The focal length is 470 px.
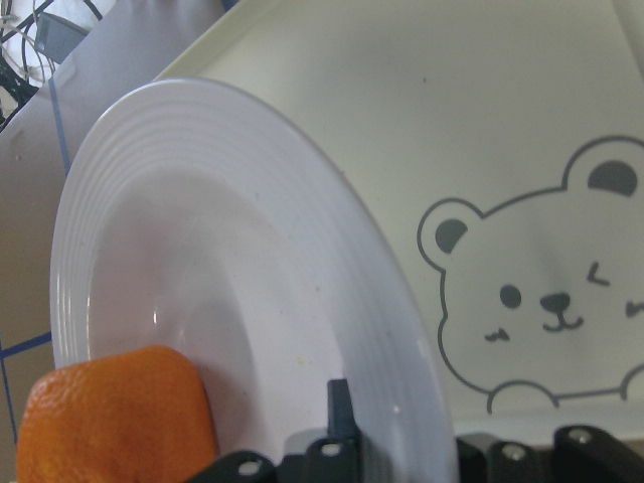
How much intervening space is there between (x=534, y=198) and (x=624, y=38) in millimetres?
69

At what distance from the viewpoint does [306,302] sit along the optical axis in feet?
0.53

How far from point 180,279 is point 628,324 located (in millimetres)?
190

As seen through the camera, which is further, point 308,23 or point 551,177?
point 308,23

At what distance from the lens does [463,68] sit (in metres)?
0.22

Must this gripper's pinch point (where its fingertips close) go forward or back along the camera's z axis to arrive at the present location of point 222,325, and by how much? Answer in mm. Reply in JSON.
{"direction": "forward", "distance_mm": 47}

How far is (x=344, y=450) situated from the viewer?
11.2 cm

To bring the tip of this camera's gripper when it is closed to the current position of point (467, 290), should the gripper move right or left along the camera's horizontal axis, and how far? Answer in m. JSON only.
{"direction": "right", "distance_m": 0.056}

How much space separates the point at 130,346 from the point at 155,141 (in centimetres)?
11.7

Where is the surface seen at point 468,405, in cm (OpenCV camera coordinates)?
(6.9, 7.9, 22.5)

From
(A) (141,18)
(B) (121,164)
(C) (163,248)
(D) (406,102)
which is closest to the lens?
(B) (121,164)

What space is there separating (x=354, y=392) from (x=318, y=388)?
2.04 inches

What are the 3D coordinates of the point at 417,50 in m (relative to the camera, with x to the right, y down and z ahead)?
(0.046, -0.095, 0.232)

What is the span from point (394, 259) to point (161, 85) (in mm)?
101

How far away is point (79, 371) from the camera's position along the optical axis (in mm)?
203

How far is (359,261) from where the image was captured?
0.363 feet

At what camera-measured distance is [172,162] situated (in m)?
0.17

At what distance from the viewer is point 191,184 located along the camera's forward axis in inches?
6.56

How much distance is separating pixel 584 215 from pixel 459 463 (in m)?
0.13

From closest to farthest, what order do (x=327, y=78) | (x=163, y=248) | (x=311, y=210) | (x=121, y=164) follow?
1. (x=311, y=210)
2. (x=121, y=164)
3. (x=163, y=248)
4. (x=327, y=78)

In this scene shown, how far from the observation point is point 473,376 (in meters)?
0.22

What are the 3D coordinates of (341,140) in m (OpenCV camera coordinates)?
(0.010, -0.056, 0.260)

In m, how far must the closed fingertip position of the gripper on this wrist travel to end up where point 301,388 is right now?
0.03

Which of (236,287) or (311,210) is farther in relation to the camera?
(236,287)

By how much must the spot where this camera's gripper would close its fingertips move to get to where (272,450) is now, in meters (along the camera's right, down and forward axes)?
(-0.033, 0.029, 0.034)

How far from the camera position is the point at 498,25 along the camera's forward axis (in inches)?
8.22

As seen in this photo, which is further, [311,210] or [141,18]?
[141,18]
